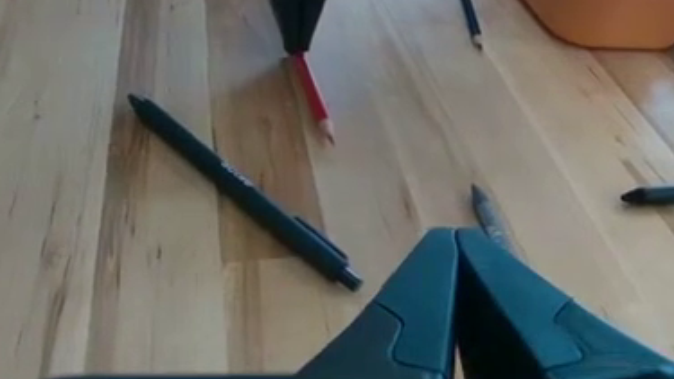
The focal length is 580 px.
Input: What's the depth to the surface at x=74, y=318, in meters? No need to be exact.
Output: around 0.21 meters
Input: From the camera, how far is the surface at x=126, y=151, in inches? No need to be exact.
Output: around 10 inches
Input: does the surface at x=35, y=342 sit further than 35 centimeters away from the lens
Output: no
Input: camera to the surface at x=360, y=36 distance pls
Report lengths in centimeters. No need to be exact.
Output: around 36 centimeters
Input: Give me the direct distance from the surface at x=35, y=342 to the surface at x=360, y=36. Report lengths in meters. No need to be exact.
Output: around 0.24 meters
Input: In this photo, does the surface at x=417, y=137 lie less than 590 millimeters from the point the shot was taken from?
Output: yes
